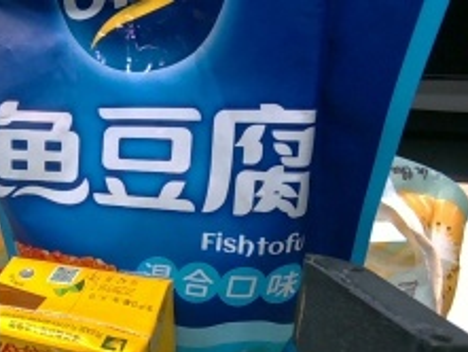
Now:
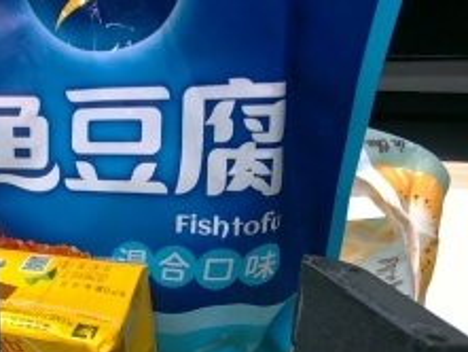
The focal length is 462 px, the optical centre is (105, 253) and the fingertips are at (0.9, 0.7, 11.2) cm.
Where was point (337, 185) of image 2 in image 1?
[362, 209]
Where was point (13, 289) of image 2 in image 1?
[42, 299]
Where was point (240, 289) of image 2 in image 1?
[261, 306]
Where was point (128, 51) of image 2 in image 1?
[161, 73]
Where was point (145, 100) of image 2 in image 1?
[176, 121]
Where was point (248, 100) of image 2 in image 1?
[279, 125]
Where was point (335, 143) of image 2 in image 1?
[362, 169]
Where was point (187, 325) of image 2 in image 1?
[208, 340]
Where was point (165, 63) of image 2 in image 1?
[198, 85]
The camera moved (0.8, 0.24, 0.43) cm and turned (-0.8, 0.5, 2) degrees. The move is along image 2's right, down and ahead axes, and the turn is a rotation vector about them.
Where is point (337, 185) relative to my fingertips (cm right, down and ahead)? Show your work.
Match in image 1: (362, 209)
Lens distortion: small
With the camera's turn undone = (362, 209) rotated by (0.8, -0.5, -2) degrees = (355, 194)
Parallax in x = 355 - 337 = 18 px
Pixels from centre = 355 - 105 = 250 px
Depth = (focal length × move right - pixels from centre × move ahead) / parallax = (462 × 0.8 - 250 × 0.43) / 18 = (369.6 - 107.5) / 18 = 262.1 / 18 = 14.6 cm
Right of the camera = (x - centre x) × depth / focal length = (337 - 105) × 14.6 / 462 = 7.3 cm
Down from the camera = (y - centre y) × depth / focal length = (185 - 253) × 14.6 / 462 = -2.1 cm
From the fingertips = (right, down, depth) - fingertips = (7.3, -2.1, 14.6) - (0.9, 0.7, 11.2) = (6.4, -2.8, 3.4) cm
Between the fingers? no
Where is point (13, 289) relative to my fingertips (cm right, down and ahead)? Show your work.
Match in image 1: (42, 299)
Lens distortion: small
With the camera's turn undone = (42, 299) rotated by (0.8, -0.5, -2) degrees = (40, 295)
Parallax in x = 40 - 13 = 27 px
Pixels from centre = 40 - 105 = -65 px
Depth = (focal length × move right - pixels from centre × move ahead) / parallax = (462 × 0.8 - (-65) × 0.43) / 27 = (369.6 - (-27.95)) / 27 = 397.55 / 27 = 14.7 cm
Right of the camera = (x - centre x) × depth / focal length = (13 - 105) × 14.7 / 462 = -2.9 cm
Down from the camera = (y - centre y) × depth / focal length = (289 - 253) × 14.7 / 462 = 1.1 cm
From the fingertips = (right, down, depth) - fingertips = (-2.9, 1.1, 14.7) - (0.9, 0.7, 11.2) = (-3.8, 0.4, 3.5) cm
Between the fingers? no
